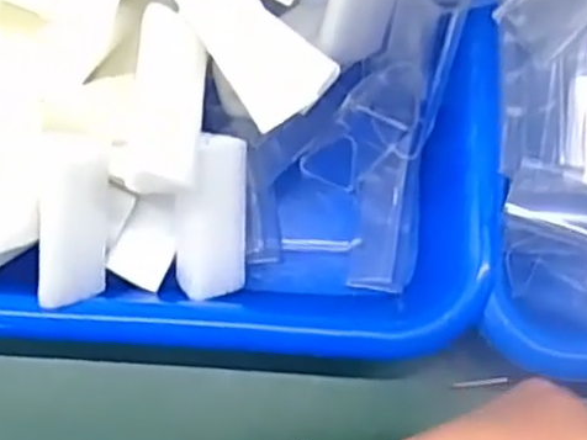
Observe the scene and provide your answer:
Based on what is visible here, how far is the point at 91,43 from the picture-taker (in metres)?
0.216

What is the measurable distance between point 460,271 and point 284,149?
0.069 m

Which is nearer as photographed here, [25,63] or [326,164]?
[25,63]

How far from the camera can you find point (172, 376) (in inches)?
9.95

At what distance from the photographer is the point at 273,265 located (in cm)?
25.6

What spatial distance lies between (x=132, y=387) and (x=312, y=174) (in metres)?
0.088

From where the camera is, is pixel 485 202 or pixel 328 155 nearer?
pixel 485 202

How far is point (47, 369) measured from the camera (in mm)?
254

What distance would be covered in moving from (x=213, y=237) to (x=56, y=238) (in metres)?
0.043

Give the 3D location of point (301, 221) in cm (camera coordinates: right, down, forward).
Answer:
(0.3, 0.1, 26.0)

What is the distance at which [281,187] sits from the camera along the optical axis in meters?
0.261

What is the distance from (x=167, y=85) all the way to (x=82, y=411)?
10.9 cm

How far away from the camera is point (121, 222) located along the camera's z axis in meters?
0.234

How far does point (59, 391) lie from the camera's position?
0.253 metres

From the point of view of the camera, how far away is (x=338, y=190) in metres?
0.260

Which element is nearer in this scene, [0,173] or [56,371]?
[0,173]

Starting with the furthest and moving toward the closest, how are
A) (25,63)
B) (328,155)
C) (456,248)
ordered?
1. (328,155)
2. (456,248)
3. (25,63)

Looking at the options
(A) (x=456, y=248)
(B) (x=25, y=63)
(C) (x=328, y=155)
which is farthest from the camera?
(C) (x=328, y=155)

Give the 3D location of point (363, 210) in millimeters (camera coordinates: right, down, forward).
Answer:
(22, -3, 258)

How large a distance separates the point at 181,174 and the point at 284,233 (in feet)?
0.201

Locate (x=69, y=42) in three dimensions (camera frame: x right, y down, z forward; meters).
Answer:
(-0.058, -0.046, 0.216)

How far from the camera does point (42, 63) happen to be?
0.216 metres
